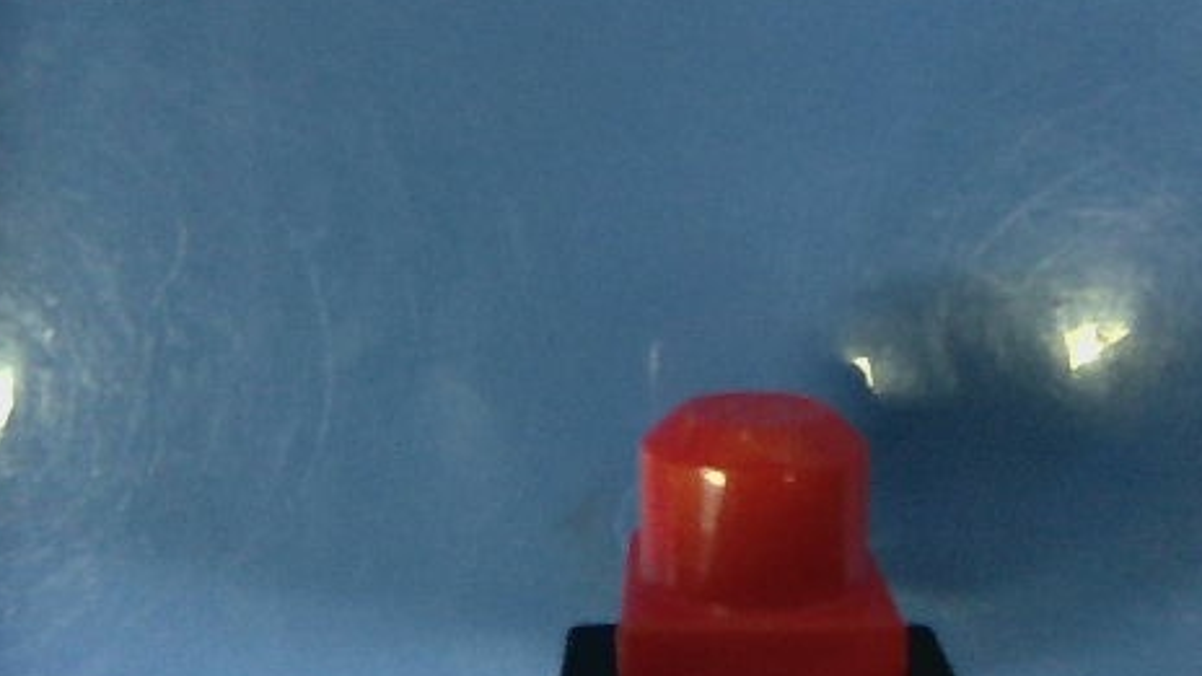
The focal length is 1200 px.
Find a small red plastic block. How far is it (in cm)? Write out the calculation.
Position in the image: (757, 630)
Opposite edges: (620, 634), (905, 634)
Size in pixels = 905 − 620 = 285 px
Physical size ≈ 3.2 cm
Depth = focal length × physical size ÷ size in pixels = 1200 × 3.2 ÷ 285 = 13.5 cm
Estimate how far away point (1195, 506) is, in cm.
18.0
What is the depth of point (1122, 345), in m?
0.18
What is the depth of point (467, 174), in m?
0.17
